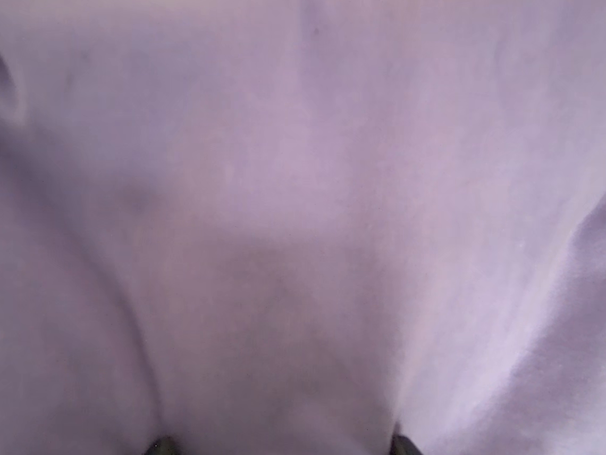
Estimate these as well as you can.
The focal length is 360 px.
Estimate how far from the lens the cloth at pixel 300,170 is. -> 3.5 inches
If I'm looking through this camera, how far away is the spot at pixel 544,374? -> 4.1 inches
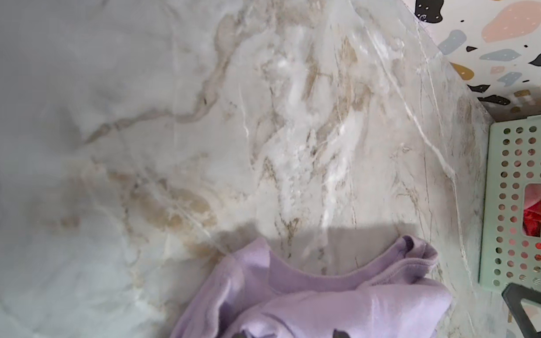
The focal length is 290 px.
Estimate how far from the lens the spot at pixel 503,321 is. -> 21.4 inches
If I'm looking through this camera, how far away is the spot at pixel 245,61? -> 6.0 inches
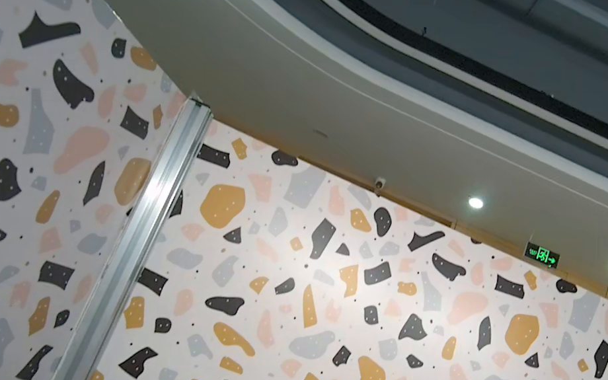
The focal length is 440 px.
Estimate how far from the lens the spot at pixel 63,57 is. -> 19.2 inches
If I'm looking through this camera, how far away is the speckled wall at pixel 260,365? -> 25.4 inches
